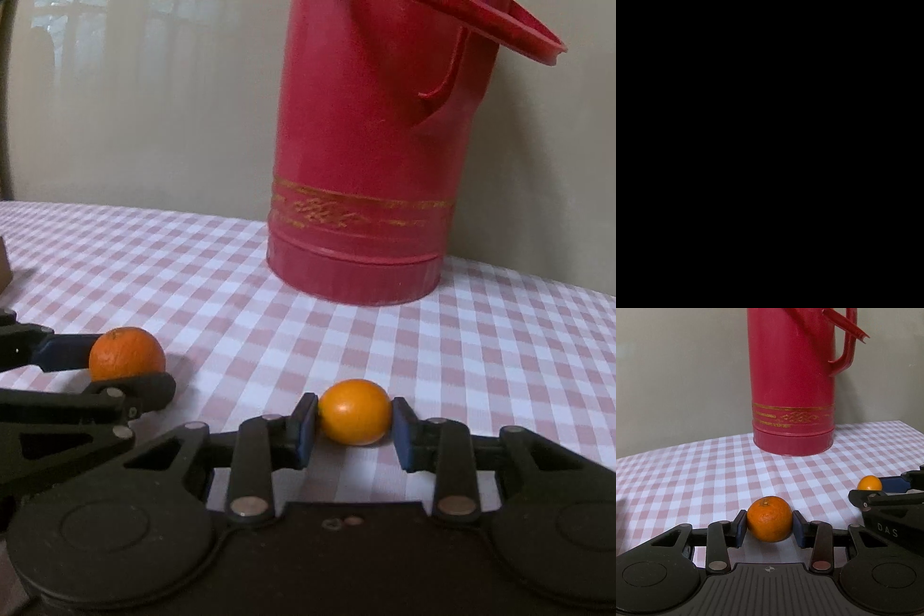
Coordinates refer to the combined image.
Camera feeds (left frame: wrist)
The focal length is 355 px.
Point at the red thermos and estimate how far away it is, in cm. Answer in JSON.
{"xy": [368, 157], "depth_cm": 19.9}
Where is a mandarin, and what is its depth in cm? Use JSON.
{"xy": [126, 353], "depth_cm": 14.0}
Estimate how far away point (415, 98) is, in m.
0.17
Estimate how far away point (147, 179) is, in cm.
38.9
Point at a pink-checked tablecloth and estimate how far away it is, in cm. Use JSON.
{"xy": [529, 360], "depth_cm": 22.7}
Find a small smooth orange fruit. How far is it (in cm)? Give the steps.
Location: (355, 411)
Opposite edges: (355, 378), (355, 446)
Apparent size = 446 - 378 = 68 px
Actual size: about 2.7 cm
Distance = focal length * actual size / apparent size = 355 * 2.7 / 68 = 14.1 cm
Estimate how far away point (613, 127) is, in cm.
25.8
